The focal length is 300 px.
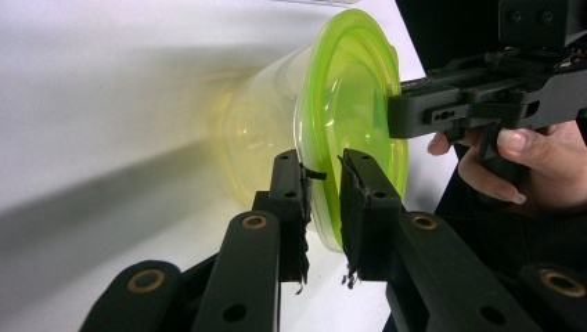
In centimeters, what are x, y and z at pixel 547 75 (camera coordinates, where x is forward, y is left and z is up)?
(16.1, -13.7, 4.9)

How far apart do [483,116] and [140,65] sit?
0.175 m

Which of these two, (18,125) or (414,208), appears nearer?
(18,125)

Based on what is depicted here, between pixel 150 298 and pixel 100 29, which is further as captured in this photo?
pixel 100 29

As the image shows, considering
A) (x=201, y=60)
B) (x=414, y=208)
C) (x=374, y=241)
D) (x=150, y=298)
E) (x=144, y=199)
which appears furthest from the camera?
(x=414, y=208)

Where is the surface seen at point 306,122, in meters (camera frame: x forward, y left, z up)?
(0.097, -0.004, 0.014)

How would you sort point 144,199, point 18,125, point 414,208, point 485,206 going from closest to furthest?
point 18,125 → point 144,199 → point 485,206 → point 414,208

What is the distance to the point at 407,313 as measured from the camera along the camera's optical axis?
0.065 m

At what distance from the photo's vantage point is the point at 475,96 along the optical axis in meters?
0.160

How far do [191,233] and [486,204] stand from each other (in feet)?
0.760

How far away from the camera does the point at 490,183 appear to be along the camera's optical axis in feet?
0.726

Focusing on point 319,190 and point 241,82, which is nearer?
point 319,190

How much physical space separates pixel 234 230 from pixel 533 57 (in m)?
0.222

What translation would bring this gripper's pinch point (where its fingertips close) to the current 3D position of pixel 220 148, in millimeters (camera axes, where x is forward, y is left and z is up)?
(37, 46, 16)

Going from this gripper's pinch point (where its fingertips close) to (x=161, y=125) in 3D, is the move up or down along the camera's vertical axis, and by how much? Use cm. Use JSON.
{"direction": "up", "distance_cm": 2.6}

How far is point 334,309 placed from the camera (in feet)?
0.597

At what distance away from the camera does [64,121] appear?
0.347 feet

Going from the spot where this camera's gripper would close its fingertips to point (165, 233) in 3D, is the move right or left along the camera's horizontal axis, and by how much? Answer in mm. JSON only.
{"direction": "left", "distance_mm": 61}

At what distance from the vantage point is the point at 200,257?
0.129 metres

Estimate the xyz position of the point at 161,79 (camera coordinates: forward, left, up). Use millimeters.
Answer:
(137, 61, 40)

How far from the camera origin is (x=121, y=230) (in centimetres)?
11.0

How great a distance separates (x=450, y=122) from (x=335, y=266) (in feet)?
0.364

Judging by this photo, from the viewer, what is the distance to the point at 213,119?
0.153 m

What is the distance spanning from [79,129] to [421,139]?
36.5 cm

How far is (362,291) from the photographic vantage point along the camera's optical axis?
0.208 m

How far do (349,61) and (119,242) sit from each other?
12.1cm

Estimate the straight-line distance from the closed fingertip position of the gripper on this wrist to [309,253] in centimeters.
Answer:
7.9
